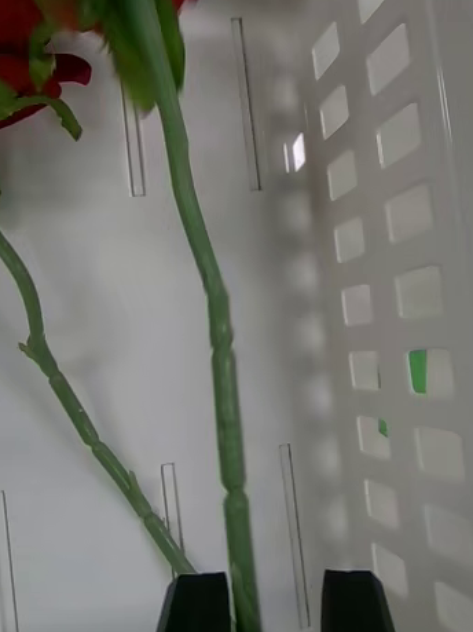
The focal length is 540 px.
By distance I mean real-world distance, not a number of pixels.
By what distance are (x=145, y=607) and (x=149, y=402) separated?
75 millimetres

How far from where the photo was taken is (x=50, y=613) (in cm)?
19.3

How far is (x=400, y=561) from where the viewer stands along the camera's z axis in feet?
0.615

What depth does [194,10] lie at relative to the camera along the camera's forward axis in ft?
0.723

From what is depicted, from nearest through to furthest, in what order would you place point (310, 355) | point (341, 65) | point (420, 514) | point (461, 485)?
point (461, 485) → point (420, 514) → point (341, 65) → point (310, 355)

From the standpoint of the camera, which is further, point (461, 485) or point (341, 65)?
point (341, 65)

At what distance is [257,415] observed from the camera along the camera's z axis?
8.42 inches

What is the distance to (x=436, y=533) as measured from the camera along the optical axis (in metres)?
0.166

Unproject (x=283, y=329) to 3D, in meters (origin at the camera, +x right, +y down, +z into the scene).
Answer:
(0.019, 0.006, 0.219)

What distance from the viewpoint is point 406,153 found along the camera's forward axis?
16.3 centimetres

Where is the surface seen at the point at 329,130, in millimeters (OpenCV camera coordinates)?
(36, -72, 208)

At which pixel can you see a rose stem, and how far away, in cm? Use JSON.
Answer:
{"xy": [222, 399], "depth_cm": 21.1}

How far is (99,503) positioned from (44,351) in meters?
0.059

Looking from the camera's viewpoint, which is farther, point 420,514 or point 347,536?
point 347,536

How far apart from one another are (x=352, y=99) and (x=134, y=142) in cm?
8.4

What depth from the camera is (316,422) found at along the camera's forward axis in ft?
0.715

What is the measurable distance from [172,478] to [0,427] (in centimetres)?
6.4

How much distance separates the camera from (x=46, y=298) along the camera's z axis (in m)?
0.201
